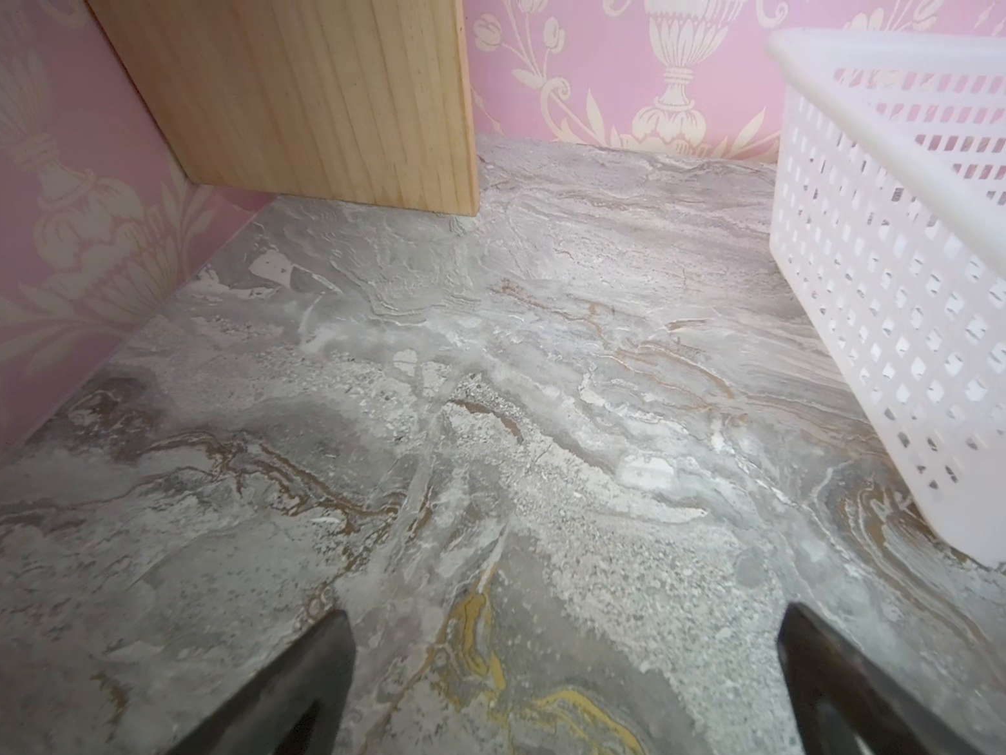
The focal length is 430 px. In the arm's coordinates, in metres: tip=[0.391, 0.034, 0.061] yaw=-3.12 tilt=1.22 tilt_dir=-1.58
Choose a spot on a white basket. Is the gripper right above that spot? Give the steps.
White basket: pixel (983, 218)
Where the gripper would land: (555, 678)
Gap right in the image ≈ 0.100 m
Gap up in the image ≈ 0.072 m
Image right, in the arm's axes = (cos(yaw), sin(yaw)) = (cos(-3.12), sin(-3.12)) = (-1.000, -0.022)
Image up, in the arm's axes = (-sin(yaw), cos(yaw)) = (0.022, -1.000)
Move = gap right × image right + gap up × image up = 0.100 × (-1.000, -0.022) + 0.072 × (0.022, -1.000) = (-0.098, -0.074) m
Goal = tip + move = (0.391, 0.034) + (-0.098, -0.074) = (0.293, -0.040) m
Distance to move = √((-0.098)² + (-0.074)²) = 0.123 m
Lined up (within 0.02 m)? 0.123 ≥ 0.02, so no
